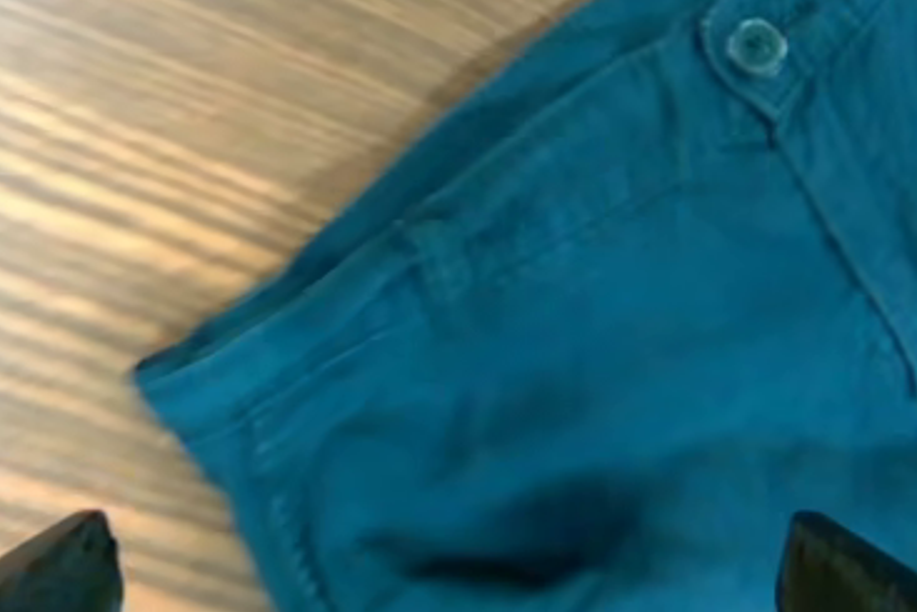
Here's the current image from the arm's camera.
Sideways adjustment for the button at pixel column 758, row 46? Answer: Should be 8.9 centimeters right.
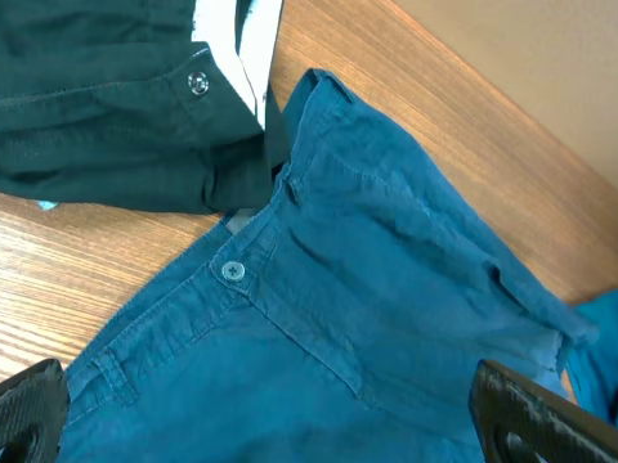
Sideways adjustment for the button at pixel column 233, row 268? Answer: Should be 3.1 centimeters left.
